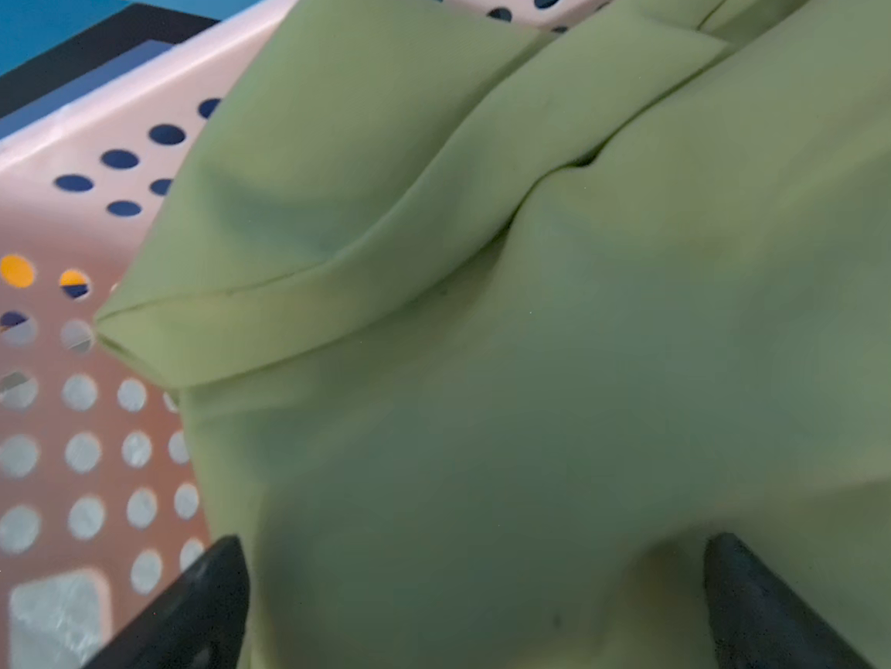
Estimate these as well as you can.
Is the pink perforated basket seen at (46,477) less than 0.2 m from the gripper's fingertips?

yep

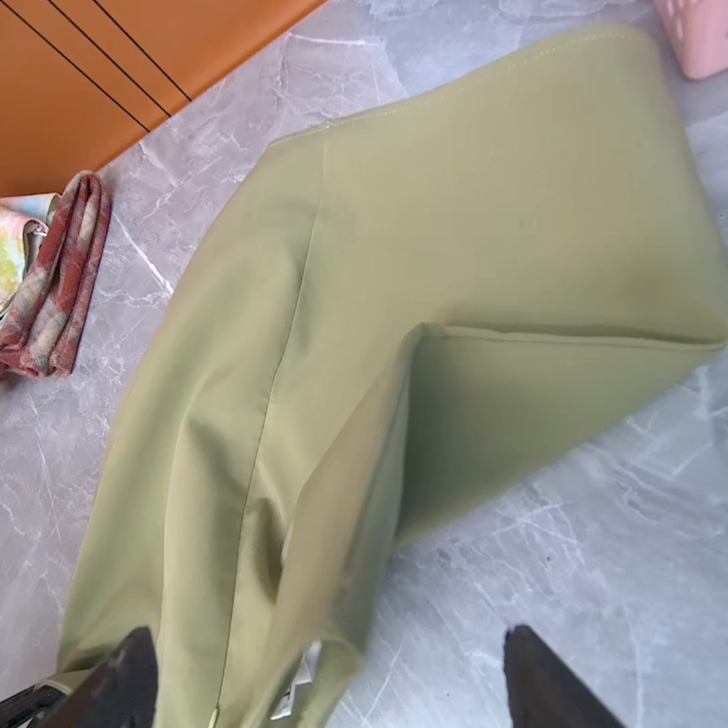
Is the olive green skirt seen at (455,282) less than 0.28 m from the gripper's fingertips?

yep

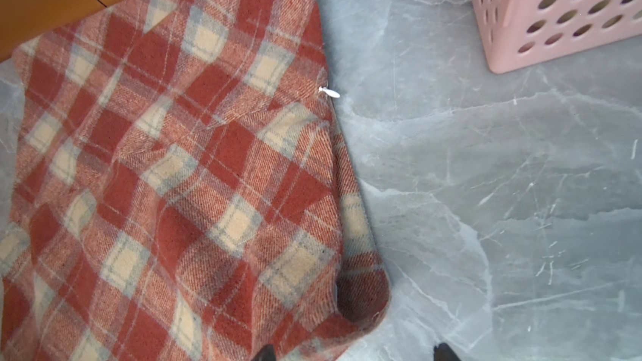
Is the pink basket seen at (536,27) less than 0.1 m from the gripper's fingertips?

nope

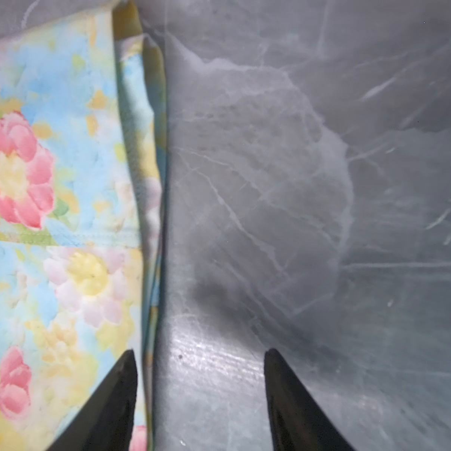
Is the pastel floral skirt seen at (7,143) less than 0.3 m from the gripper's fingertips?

yep

